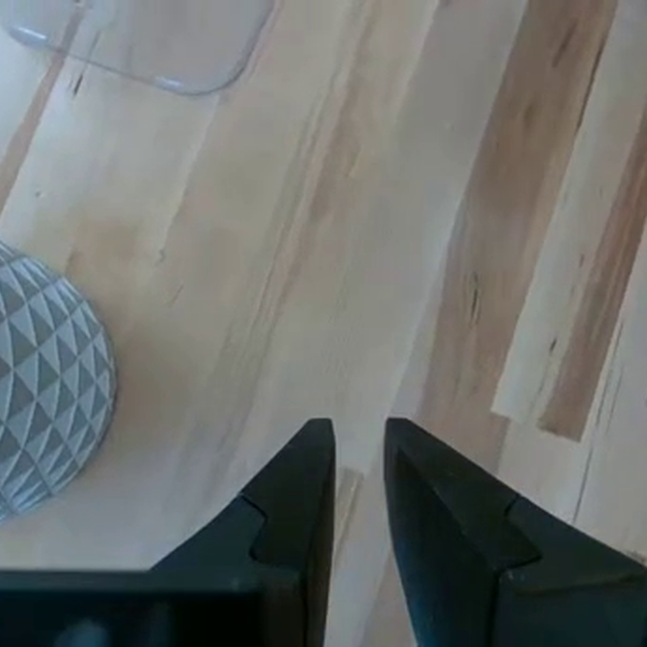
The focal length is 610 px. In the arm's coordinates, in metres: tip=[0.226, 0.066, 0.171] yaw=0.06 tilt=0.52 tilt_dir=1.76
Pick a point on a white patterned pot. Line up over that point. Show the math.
White patterned pot: pixel (34, 394)
Going straight down, the gripper lands at: (360, 446)
Error right in the image ≈ -0.113 m
Error up in the image ≈ 0.019 m
Image right, in the arm's axes = (cos(yaw), sin(yaw)) = (cos(0.06), sin(0.06)) = (0.998, 0.060)
Image up, in the arm's axes = (-sin(yaw), cos(yaw)) = (-0.060, 0.998)
Move = error right × image right + error up × image up = -0.113 × (0.998, 0.060) + 0.019 × (-0.060, 0.998) = (-0.114, 0.012) m
New position = tip + move = (0.226, 0.066) + (-0.114, 0.012) = (0.112, 0.078) m
Length of the move = √((-0.114)² + 0.012²) = 0.115 m
Lined up before the move (within 0.02 m)? 0.115 ≥ 0.02, so no
